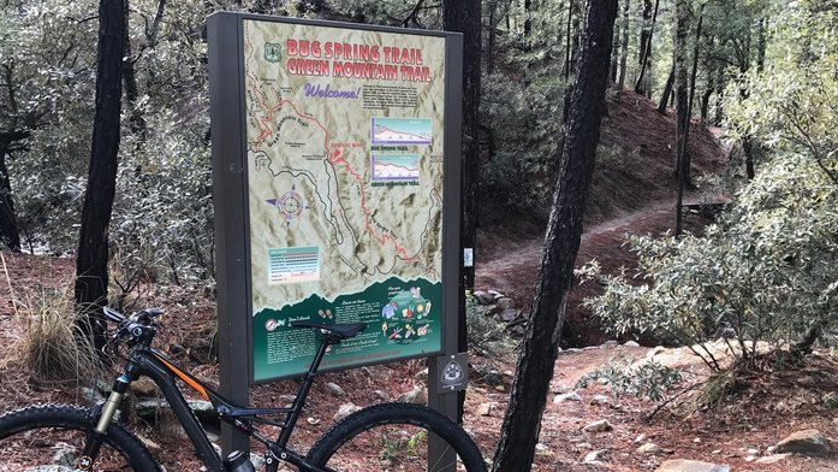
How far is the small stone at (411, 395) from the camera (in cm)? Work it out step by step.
Edges: (397, 398), (427, 401)
True size: about 28.8 cm
Size in the image = sqrt((427 - 397)^2 + (401 - 398)^2) = 30 px
Focal length: about 720 px
Depth = focal length * true size / size in the image = 720 * 28.8 / 30 = 691.2 cm
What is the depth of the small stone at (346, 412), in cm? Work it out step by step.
Edges: (333, 421), (360, 406)
True size: about 25.6 cm
Size in the image = sqrt((360 - 333)^2 + (421 - 406)^2) = 31 px
Depth = focal length * true size / size in the image = 720 * 25.6 / 31 = 594.6 cm
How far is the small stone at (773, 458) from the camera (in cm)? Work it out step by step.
Edges: (755, 461), (788, 455)
True size: about 27.6 cm
Size in the image = sqrt((788 - 755)^2 + (461 - 455)^2) = 34 px
Depth = focal length * true size / size in the image = 720 * 27.6 / 34 = 584.5 cm
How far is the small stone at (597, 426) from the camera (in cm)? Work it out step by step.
Edges: (582, 429), (612, 427)
True size: about 29.8 cm
Size in the image = sqrt((612 - 582)^2 + (429 - 427)^2) = 30 px
Depth = focal length * true size / size in the image = 720 * 29.8 / 30 = 715.2 cm
